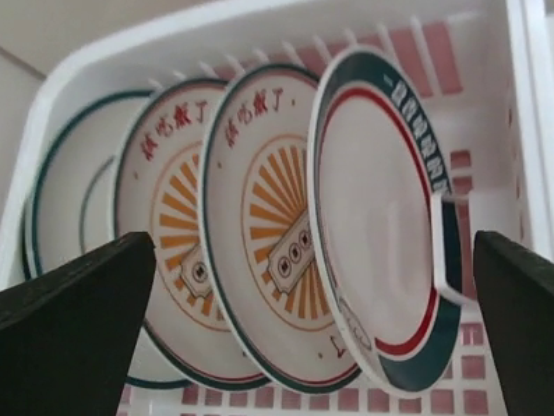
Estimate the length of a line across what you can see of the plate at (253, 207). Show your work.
Physical span: about 15.3 cm
Opposite edges: (246, 74), (292, 388)
Span in the image = sqrt((292 - 246)^2 + (388 - 74)^2) = 317 px
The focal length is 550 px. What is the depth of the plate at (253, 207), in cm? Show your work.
Distance = focal length * physical span / span in the image = 550 * 15.3 / 317 = 26.5 cm
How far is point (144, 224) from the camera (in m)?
0.272
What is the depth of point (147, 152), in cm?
27.9
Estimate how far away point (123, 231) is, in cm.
25.8
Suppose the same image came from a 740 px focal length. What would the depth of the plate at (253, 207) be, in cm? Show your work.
Distance = focal length * physical span / span in the image = 740 * 15.3 / 317 = 35.7 cm
